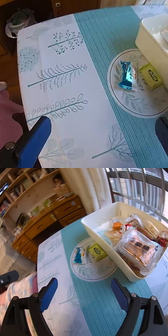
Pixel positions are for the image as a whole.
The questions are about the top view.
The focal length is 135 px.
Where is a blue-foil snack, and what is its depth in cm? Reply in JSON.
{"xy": [125, 75], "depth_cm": 33.1}
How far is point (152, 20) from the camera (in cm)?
35.9
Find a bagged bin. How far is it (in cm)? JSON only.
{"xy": [20, 20], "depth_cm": 96.2}
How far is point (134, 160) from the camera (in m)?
0.270
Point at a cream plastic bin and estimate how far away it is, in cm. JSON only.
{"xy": [155, 55], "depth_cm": 33.3}
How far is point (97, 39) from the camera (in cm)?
39.3
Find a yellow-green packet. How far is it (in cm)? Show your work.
Location: (152, 76)
Opposite edges: (143, 65), (158, 87)
Span in pixels = √((158 - 143)² + (87 - 65)²) = 27 px
Actual span ≈ 7.3 cm
Depth = focal length · actual span / span in pixels = 135 · 7.3 / 27 = 36.5 cm
